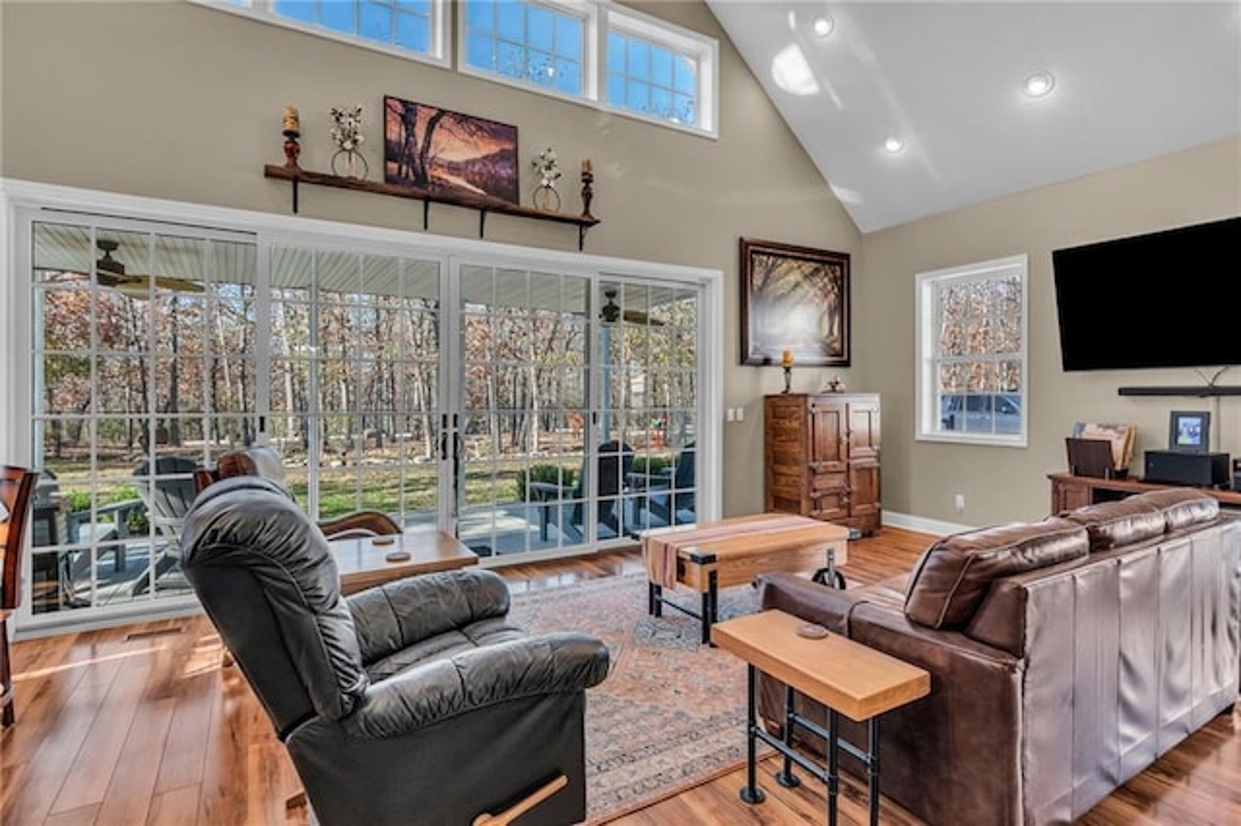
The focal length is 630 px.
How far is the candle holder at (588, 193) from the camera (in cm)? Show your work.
Edges: (588, 167), (587, 218)
True size ≈ 38.4 cm
Size in the image = √((588 - 587)² + (218 - 167)²) = 51 px
Depth = focal length × true size / size in the image = 630 × 38.4 / 51 = 474.4 cm
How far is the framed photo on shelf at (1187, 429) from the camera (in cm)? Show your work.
Edges: (1169, 431), (1210, 431)
True size ≈ 26.2 cm
Size in the image = 1210 - 1169 = 41 px
Depth = focal length × true size / size in the image = 630 × 26.2 / 41 = 402.6 cm
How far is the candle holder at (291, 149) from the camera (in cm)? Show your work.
Edges: (291, 131), (292, 168)
True size ≈ 22.2 cm
Size in the image = √((292 - 291)² + (168 - 131)²) = 37 px
Depth = focal length × true size / size in the image = 630 × 22.2 / 37 = 378.0 cm
